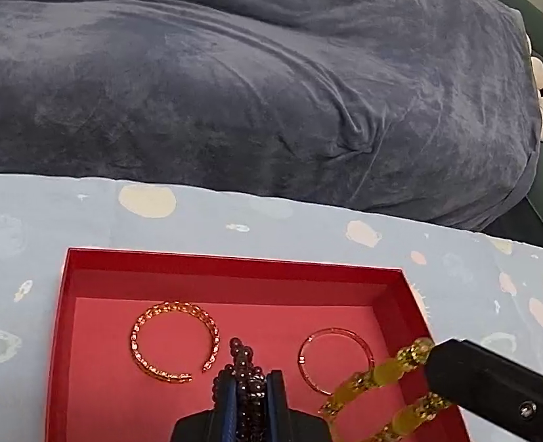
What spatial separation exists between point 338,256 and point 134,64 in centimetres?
53.9

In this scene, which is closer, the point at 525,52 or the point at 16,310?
the point at 16,310

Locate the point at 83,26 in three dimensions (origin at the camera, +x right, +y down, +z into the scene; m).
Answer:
(-0.371, -0.411, 0.696)

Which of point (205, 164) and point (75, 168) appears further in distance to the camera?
point (205, 164)

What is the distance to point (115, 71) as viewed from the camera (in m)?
0.656

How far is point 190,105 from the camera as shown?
71.3cm

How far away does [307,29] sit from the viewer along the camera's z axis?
102.1cm

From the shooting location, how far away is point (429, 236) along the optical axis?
44.0 cm

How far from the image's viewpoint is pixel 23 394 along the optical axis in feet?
0.622

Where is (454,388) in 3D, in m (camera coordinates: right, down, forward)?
(0.057, 0.049, 0.108)

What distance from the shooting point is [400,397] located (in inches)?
10.63

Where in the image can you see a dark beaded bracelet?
(248, 399)

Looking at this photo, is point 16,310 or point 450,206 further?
point 450,206

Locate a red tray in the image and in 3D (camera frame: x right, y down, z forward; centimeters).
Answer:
[224, 271], at (-3.1, 3.3, 26.0)

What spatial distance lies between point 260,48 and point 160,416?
2.506ft

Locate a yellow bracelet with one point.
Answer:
(388, 399)

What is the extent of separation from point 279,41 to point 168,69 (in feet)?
1.019

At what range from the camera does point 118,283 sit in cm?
24.6

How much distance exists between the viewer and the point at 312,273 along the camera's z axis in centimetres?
28.0

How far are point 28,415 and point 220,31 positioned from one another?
32.30 inches
